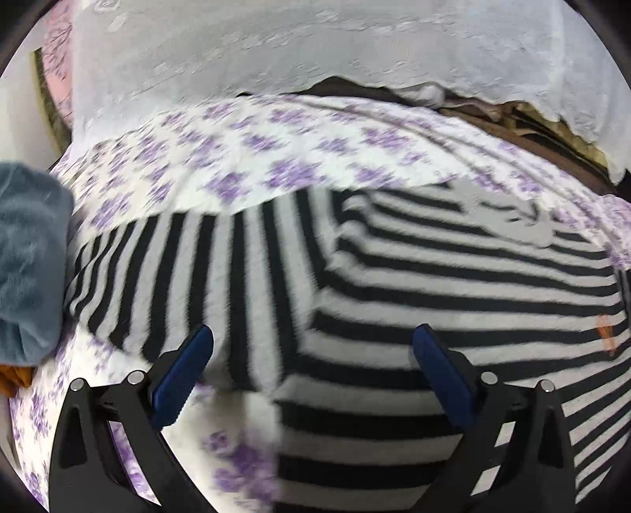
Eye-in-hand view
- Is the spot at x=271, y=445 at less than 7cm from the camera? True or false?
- False
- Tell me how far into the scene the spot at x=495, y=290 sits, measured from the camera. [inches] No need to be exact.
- 6in
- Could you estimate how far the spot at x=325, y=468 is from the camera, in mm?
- 84mm
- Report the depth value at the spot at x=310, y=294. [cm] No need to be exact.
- 14cm
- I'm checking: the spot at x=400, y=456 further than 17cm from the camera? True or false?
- False
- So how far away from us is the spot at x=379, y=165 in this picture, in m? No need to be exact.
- 0.27m
